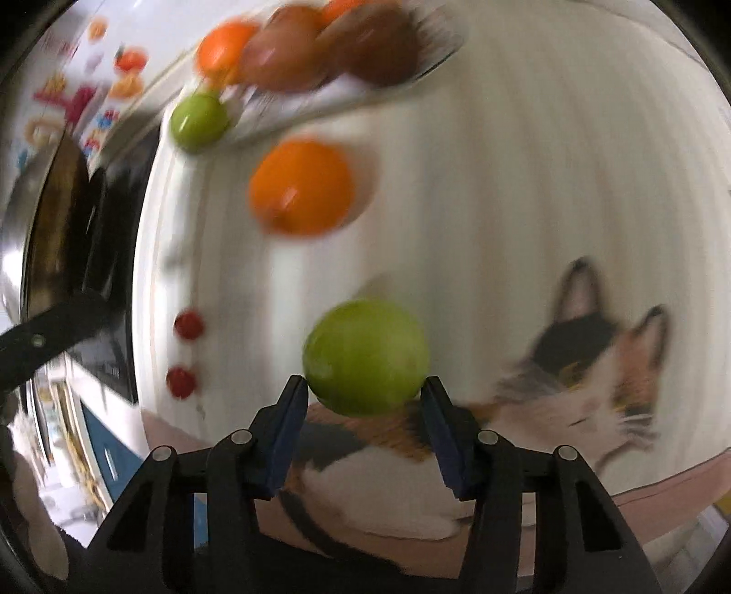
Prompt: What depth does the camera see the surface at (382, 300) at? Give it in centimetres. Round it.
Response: 16cm

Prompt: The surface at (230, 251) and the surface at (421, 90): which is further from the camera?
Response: the surface at (230, 251)

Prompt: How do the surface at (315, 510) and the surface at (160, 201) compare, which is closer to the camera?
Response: the surface at (315, 510)

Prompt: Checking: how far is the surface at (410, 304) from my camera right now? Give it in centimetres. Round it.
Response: 16cm

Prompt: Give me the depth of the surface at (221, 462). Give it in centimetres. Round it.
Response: 6cm

